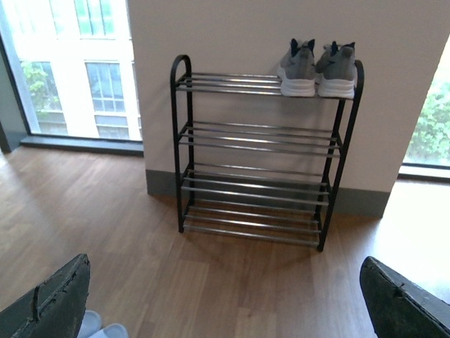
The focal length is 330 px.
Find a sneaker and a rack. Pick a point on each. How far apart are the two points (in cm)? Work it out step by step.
Sneaker: pixel (295, 70), depth ≈ 77.1 cm
Rack: pixel (293, 212), depth ≈ 122.4 cm
Offset in the image plane ≈ 38.7 cm
Depth offset = 122.4 - 77.1 = 45.3 cm
Straight-line distance = √(offset in the image plane² + depth offset²) = √(38.7² + 45.3²) = 59.6 cm
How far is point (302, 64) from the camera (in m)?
0.758
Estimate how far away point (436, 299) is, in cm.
7.9
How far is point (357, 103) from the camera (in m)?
0.767
